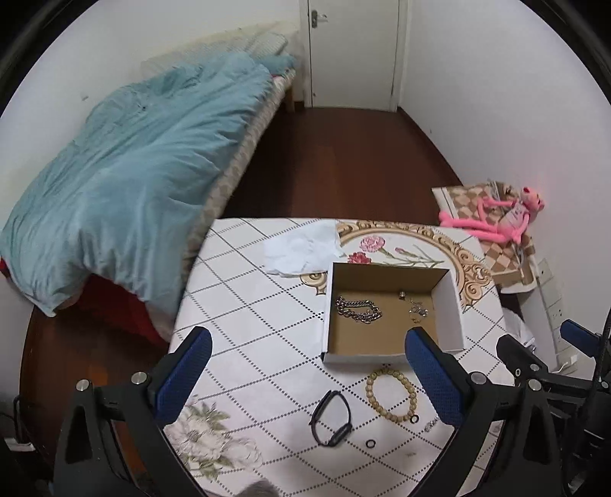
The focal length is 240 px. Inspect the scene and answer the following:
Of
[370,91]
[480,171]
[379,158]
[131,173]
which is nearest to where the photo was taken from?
[131,173]

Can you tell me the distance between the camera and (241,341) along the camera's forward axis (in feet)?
1.032

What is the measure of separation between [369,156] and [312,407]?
147.5 cm

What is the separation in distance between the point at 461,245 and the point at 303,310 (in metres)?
0.341

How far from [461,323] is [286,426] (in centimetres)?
25.9

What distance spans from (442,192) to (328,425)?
0.954m

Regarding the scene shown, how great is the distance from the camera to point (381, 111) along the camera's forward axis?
1.931 m

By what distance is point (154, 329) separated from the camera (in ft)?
1.348

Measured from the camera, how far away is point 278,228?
434 mm

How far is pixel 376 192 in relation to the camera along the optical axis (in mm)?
1171

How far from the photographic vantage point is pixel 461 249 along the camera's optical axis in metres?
0.395

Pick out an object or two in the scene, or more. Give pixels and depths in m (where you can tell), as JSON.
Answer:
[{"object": "black band", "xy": [331, 419]}, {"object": "white tissue", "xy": [302, 249], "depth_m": 0.395}, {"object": "silver chain bracelet", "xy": [358, 310]}, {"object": "blue duvet", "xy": [126, 168], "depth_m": 0.315}, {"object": "open cardboard box", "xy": [451, 314], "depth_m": 0.271}, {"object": "wooden bead bracelet", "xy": [390, 396]}]

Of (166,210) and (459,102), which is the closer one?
(166,210)

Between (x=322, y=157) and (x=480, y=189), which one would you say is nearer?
(x=480, y=189)

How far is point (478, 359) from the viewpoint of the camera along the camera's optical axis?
27.3 cm

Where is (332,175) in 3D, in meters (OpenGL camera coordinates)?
(0.144, 0.474, -1.257)

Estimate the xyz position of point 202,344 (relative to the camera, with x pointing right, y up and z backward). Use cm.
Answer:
(-4.9, -3.9, -9.6)

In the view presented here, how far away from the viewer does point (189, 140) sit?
0.427 metres
